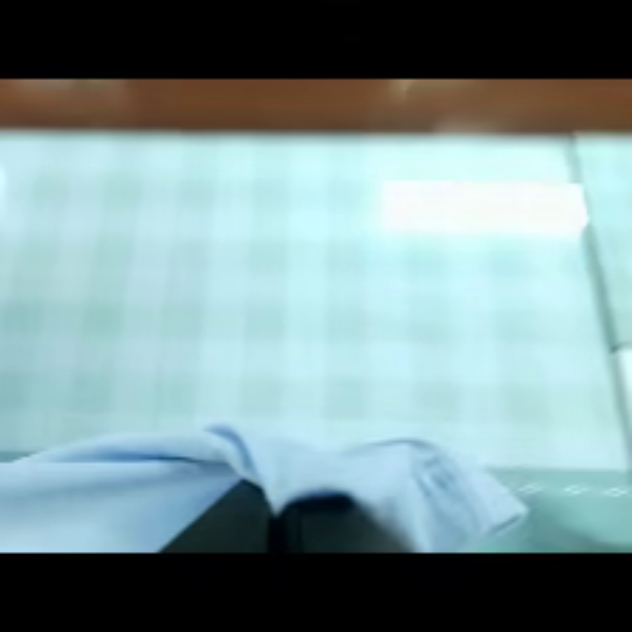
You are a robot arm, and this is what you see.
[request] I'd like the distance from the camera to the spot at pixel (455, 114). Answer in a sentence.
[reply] The spot at pixel (455, 114) has a depth from the camera of 720mm.
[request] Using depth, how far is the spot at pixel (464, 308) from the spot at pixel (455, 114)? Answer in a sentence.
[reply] The spot at pixel (464, 308) and the spot at pixel (455, 114) are 241mm apart.
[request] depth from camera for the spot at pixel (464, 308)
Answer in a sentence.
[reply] From the viewpoint of this photo, the spot at pixel (464, 308) is 628mm away.
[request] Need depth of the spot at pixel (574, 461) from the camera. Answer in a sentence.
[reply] In camera coordinates, the spot at pixel (574, 461) has a depth of 569mm.
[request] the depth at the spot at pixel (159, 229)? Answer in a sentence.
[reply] The z-distance from the camera to the spot at pixel (159, 229) is 672mm.
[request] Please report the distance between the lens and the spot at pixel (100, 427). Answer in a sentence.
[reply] Measured from the camera, the spot at pixel (100, 427) is 586mm away.
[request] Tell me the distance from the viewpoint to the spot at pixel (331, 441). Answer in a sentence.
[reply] Along the camera's viewing axis, the spot at pixel (331, 441) is 575mm out.
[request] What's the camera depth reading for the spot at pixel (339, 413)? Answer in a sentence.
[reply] In camera coordinates, the spot at pixel (339, 413) has a depth of 587mm.
